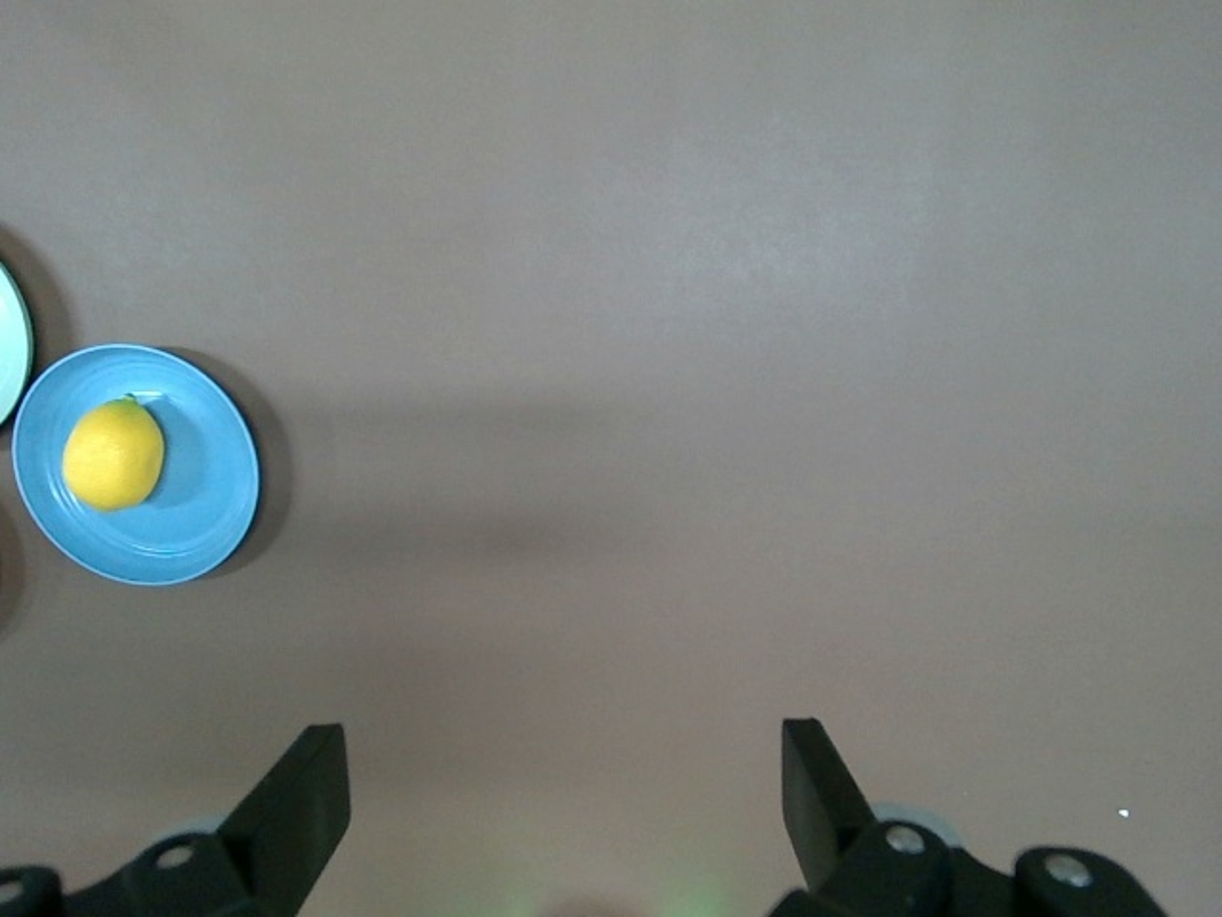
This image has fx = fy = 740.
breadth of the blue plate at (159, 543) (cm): 19.5
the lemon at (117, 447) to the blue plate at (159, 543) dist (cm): 9.9
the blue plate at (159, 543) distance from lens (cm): 60.9
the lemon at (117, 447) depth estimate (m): 0.548
